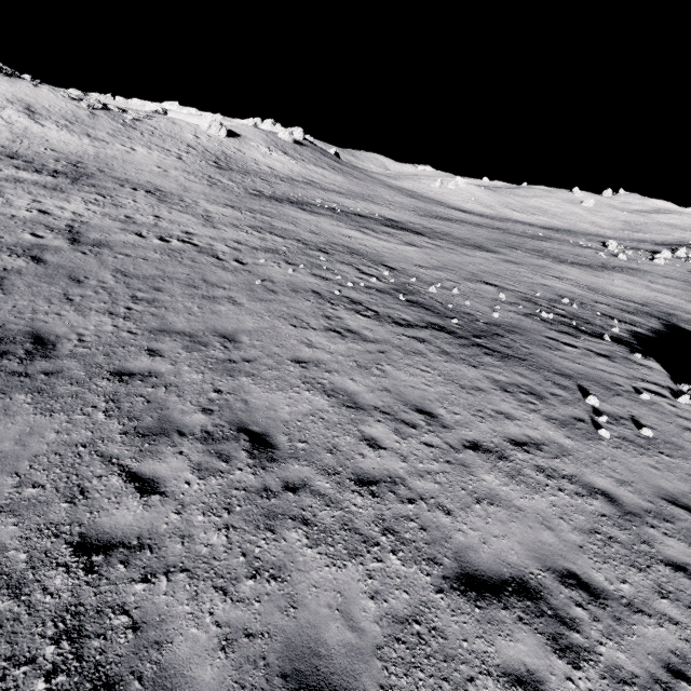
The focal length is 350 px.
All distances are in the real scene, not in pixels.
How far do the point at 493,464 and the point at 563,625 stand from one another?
2906 mm

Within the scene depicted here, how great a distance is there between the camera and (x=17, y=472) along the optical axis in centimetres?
522

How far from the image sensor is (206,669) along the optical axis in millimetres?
3715

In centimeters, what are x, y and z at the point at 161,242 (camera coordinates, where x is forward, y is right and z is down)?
(1603, -854, -478)

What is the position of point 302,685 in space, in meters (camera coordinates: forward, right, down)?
(3.76, -0.46, 3.70)

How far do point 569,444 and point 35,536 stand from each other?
10373 millimetres

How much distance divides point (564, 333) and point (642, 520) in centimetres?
1088

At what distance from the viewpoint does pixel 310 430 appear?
7277 millimetres

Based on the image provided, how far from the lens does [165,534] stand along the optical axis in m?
4.85

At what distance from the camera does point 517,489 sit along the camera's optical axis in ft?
22.7

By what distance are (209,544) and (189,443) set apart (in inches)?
80.3

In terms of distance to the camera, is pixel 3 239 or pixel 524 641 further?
pixel 3 239

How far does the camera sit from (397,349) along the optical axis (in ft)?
37.0

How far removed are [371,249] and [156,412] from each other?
19008mm

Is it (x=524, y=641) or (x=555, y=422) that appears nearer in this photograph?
(x=524, y=641)

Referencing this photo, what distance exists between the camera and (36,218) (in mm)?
15516

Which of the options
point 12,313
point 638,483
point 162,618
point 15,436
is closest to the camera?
point 162,618

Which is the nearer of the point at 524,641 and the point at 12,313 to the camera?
the point at 524,641

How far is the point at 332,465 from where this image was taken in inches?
258

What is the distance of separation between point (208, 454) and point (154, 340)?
14.4ft

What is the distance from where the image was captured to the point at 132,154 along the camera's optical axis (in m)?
36.0

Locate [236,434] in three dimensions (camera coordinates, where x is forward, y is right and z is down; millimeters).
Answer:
(6762, -2124, 1743)

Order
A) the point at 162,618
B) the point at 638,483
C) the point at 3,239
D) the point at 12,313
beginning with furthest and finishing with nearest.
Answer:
the point at 3,239
the point at 12,313
the point at 638,483
the point at 162,618
